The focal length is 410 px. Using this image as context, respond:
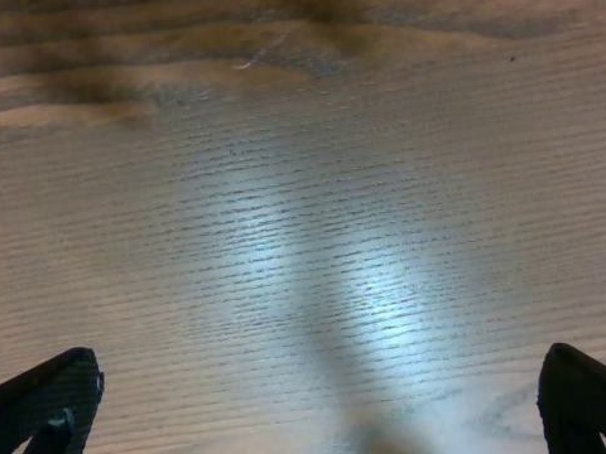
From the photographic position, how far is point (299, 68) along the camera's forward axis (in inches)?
6.12

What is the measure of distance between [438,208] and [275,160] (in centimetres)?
7.7

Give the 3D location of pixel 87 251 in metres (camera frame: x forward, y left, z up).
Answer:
(0.176, 0.094, -0.011)

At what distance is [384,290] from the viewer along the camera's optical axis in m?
0.202

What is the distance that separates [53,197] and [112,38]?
0.224 ft

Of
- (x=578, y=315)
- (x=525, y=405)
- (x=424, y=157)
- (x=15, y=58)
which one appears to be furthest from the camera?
(x=525, y=405)

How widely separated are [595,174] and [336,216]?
0.396 feet

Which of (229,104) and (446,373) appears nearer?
(229,104)

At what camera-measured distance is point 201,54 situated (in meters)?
0.149

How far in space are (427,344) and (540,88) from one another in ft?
0.439

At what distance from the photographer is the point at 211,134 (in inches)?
6.37

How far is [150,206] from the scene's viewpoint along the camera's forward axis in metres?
0.171

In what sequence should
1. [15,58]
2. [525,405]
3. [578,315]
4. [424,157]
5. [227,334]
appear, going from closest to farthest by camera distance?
[15,58] → [424,157] → [227,334] → [578,315] → [525,405]

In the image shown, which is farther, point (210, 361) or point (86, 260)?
point (210, 361)

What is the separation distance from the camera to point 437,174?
18.0 centimetres

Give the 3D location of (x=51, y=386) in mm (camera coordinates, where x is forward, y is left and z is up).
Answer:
(72, 45, -29)

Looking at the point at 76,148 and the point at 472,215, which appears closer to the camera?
the point at 76,148

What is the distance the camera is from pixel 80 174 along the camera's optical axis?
0.531 ft

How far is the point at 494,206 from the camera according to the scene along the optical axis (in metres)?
0.190

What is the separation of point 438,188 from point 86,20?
15.3 centimetres

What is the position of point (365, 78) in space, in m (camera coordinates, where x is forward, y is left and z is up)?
(0.160, -0.024, 0.058)

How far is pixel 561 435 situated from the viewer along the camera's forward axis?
7.9 centimetres

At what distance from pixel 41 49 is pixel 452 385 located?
9.97 inches
